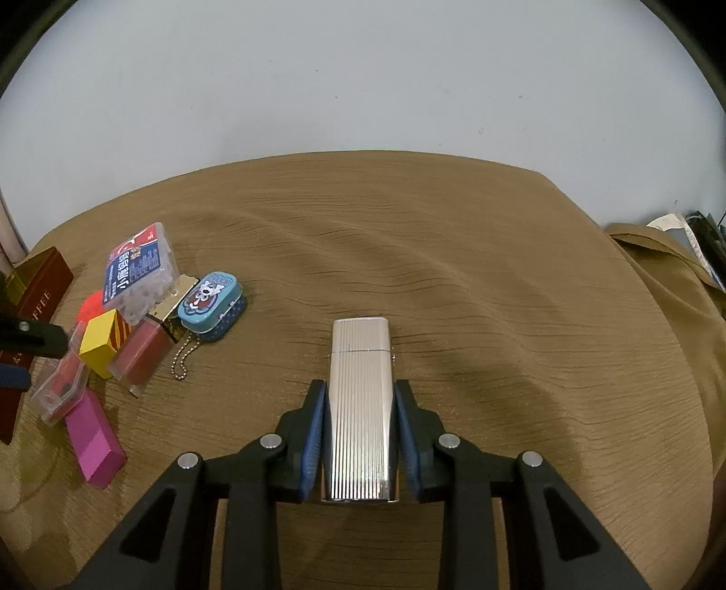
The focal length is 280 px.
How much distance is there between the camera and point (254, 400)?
0.396ft

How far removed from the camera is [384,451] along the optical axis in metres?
0.089

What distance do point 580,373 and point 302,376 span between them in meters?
0.154

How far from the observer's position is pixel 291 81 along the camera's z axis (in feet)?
0.909

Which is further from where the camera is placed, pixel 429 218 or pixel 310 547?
pixel 429 218

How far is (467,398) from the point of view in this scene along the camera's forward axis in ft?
0.384

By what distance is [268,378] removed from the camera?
0.128 metres

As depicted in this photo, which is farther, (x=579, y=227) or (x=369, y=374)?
(x=579, y=227)

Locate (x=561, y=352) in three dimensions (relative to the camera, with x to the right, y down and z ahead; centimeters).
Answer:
(11.8, 2.4, 13.0)

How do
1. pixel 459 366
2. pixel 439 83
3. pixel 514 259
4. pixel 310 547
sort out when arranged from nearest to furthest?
pixel 310 547 < pixel 459 366 < pixel 514 259 < pixel 439 83

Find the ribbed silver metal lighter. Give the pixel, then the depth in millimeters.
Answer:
[360, 399], 103 millimeters

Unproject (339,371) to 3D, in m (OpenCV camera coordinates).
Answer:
(-0.008, 0.025, 0.112)

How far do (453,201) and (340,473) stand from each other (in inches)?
9.40

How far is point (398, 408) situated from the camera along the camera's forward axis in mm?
99

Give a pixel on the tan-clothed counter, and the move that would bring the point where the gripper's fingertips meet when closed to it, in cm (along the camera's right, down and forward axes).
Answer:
[453, 254], offset (6.5, -7.6, 5.4)

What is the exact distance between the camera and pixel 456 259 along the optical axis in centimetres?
17.9

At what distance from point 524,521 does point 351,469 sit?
6.0 centimetres

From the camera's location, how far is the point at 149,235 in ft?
0.537

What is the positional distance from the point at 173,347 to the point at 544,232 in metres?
0.307
